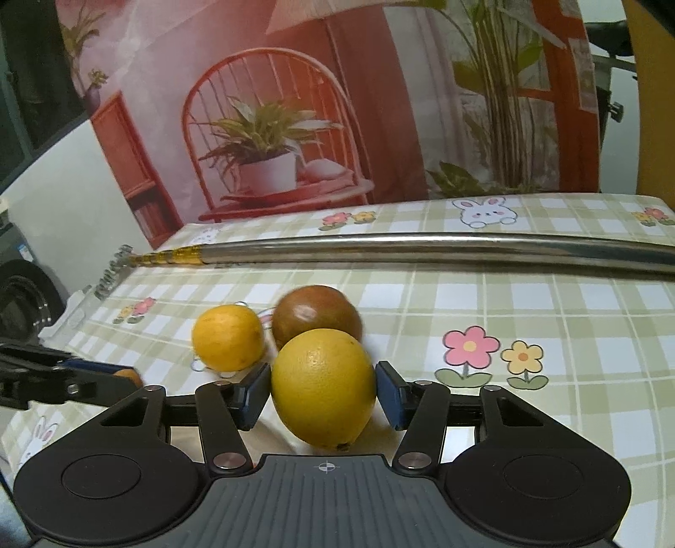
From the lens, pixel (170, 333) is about 0.334 m away.
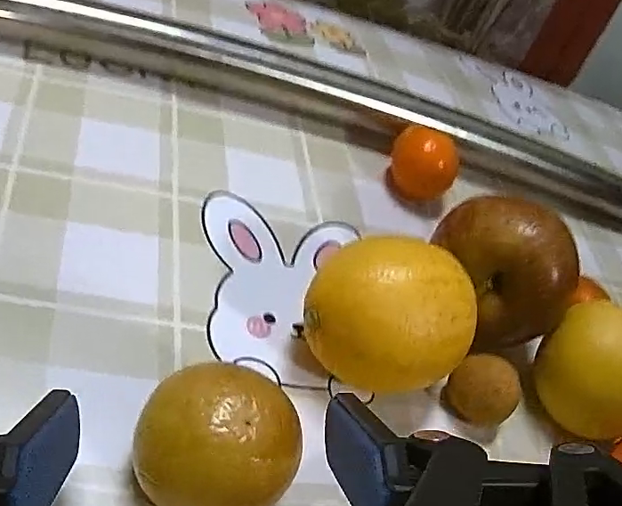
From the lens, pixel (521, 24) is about 0.729 m away.
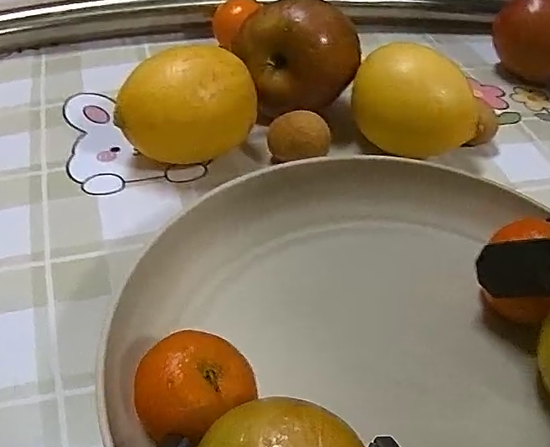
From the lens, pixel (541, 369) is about 0.190 m away.
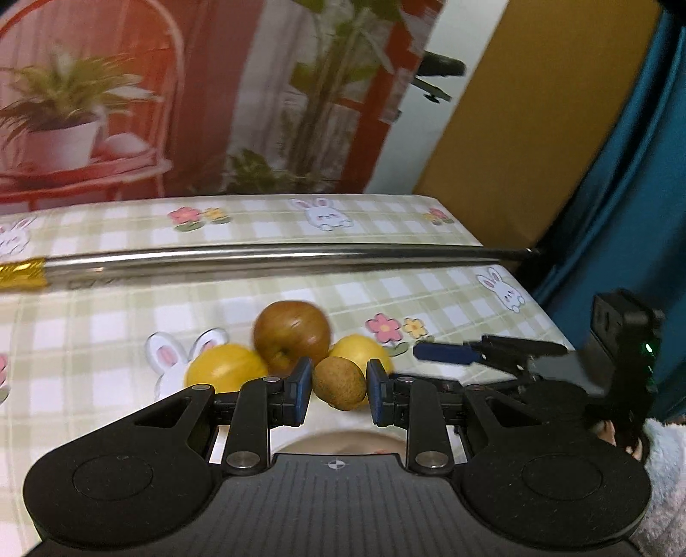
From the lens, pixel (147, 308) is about 0.267 m away.
